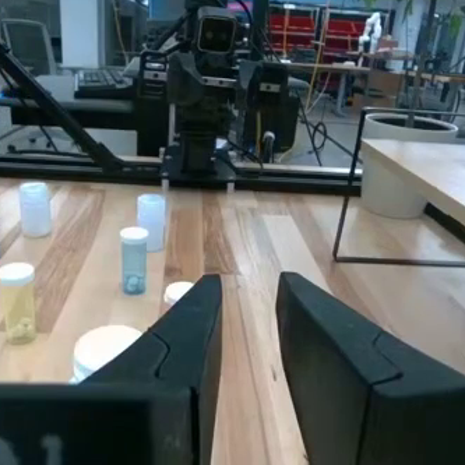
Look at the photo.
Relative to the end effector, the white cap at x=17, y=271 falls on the left.
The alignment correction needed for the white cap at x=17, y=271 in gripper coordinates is 16.1 centimeters to the left and 10.8 centimeters down.
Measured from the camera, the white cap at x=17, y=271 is 35.1 centimeters away.
